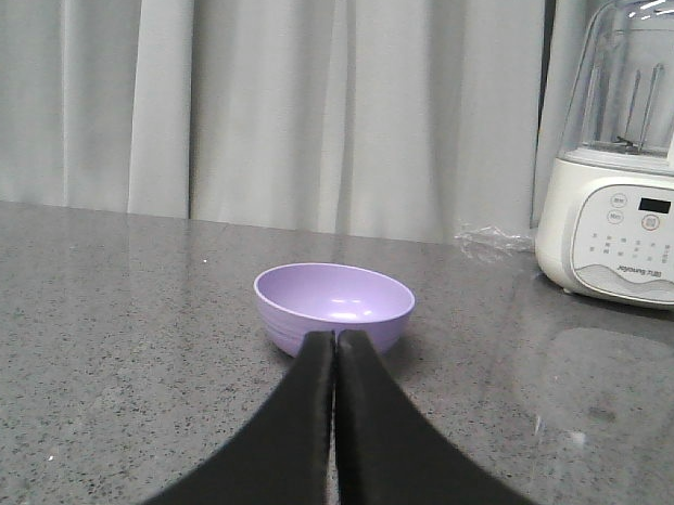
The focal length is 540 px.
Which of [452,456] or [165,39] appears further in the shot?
[165,39]

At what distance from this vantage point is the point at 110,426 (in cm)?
34.0

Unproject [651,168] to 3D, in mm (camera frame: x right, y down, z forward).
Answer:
(358, -96, 614)

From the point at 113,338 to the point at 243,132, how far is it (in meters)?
0.478

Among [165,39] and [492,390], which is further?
[165,39]

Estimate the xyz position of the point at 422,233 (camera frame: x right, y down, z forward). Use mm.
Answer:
(141, -31, 887)

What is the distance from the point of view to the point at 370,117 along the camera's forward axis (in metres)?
0.848

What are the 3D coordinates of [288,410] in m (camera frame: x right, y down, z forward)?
(-0.008, 0.024, 0.084)

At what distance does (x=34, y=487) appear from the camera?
0.938 ft

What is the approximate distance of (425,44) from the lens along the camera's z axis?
31.52 inches

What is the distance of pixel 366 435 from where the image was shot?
78 millimetres

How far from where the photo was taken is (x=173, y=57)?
787 millimetres

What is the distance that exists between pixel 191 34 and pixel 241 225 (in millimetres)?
294

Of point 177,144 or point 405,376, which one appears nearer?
point 405,376

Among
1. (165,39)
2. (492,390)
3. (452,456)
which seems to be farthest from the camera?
(165,39)

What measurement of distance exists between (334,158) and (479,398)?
52.6cm

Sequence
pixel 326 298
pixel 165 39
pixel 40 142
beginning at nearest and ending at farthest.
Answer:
pixel 326 298 < pixel 165 39 < pixel 40 142

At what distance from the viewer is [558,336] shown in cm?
55.7

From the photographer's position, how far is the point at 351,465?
83 mm

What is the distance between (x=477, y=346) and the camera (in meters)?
0.510

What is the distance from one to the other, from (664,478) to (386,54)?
26.05 inches

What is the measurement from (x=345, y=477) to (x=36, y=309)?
48.1 cm

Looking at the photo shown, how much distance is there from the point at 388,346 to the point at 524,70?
58.7 cm
